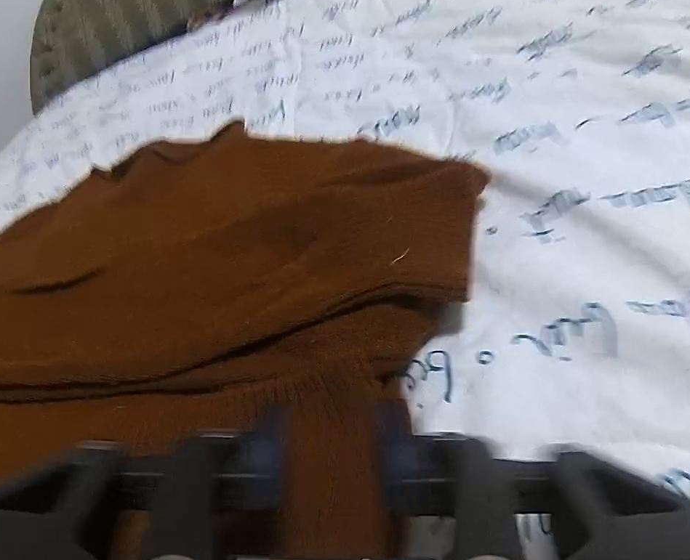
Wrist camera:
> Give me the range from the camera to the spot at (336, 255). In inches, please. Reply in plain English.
Roughly 9.2 inches.
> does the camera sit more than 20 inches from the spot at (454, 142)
Nope
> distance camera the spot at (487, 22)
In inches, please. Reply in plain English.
Close to 16.0 inches.
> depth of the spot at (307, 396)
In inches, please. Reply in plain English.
7.2 inches, roughly.
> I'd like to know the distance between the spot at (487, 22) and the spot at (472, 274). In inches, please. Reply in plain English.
About 11.6 inches.
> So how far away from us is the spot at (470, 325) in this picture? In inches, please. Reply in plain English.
The spot at (470, 325) sits about 7.9 inches away.
